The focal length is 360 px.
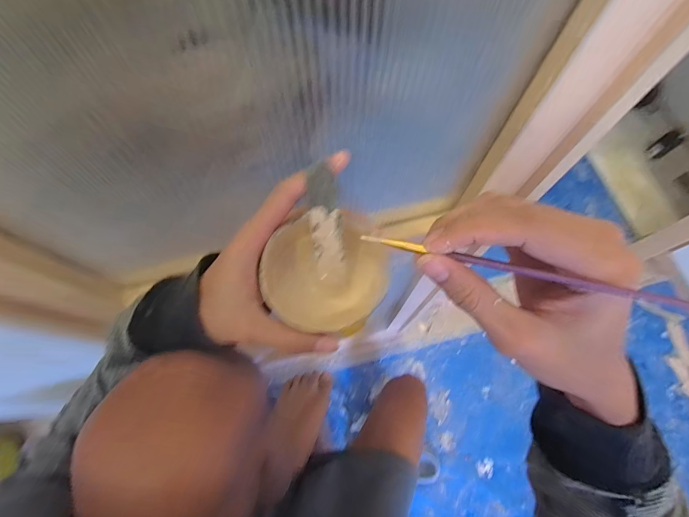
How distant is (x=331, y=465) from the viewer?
55.2 cm

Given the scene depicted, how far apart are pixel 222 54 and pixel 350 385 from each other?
106.7cm

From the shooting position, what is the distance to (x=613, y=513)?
245 mm

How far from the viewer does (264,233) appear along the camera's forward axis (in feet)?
0.778

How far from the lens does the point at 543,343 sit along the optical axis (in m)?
0.171

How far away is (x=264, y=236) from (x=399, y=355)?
1068 mm

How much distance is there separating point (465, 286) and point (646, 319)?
1.501 meters

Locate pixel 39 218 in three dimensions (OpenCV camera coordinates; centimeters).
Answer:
(-64.1, -8.5, 75.2)

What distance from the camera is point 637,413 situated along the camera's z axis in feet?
0.670

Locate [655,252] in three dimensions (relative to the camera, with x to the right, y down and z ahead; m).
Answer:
(1.096, -0.020, 1.261)

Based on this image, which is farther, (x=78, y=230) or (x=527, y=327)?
(x=78, y=230)

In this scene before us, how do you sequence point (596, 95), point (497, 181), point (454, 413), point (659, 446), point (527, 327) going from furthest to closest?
point (454, 413) → point (497, 181) → point (596, 95) → point (659, 446) → point (527, 327)

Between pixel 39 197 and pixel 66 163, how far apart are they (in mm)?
97

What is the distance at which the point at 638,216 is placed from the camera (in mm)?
1400

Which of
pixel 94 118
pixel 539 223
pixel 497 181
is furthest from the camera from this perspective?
pixel 94 118

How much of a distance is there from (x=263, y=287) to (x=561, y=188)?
1.554 m

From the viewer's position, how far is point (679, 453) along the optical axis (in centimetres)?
110.2

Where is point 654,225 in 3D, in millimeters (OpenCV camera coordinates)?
(1202, -129, 1388)

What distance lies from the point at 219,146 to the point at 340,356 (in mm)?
772

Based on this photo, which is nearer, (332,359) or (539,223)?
(539,223)

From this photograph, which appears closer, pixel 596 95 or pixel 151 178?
pixel 596 95

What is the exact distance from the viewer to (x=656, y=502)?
0.235 metres

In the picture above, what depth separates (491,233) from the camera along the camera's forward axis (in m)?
0.158
